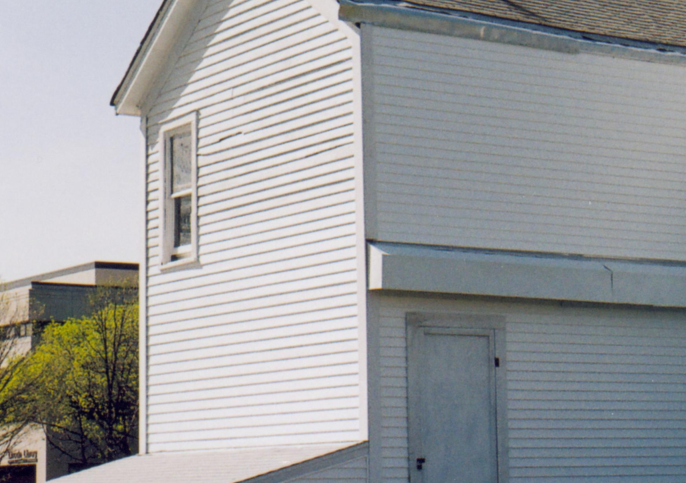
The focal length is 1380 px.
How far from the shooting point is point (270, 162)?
16.1 metres

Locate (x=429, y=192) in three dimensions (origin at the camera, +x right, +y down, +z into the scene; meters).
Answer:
(0.94, -0.53, 14.95)

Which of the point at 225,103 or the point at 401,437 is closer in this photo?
the point at 401,437

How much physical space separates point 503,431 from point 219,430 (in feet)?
11.7

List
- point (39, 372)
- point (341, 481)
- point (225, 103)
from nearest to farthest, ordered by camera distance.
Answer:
point (341, 481), point (225, 103), point (39, 372)

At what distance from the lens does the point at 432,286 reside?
1441cm

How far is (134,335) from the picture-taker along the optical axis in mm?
37494

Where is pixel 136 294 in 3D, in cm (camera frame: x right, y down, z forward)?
(-605, 158, 4131)

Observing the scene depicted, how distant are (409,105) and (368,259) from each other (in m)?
1.82

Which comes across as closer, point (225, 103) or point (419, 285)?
point (419, 285)

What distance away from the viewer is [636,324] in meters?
16.0

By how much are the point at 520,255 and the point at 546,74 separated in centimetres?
224

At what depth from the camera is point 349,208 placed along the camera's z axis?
579 inches

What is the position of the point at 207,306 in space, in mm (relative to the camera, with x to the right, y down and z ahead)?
(-1629, 784, 16865)

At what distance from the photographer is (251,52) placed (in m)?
16.6

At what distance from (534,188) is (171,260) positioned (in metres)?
4.91

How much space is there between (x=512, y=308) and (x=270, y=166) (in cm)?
325

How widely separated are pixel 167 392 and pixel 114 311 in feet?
67.2

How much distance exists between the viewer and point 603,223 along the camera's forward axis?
629 inches

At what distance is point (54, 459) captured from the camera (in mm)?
46016

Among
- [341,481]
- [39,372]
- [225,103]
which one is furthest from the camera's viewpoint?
[39,372]

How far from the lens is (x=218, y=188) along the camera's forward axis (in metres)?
16.9
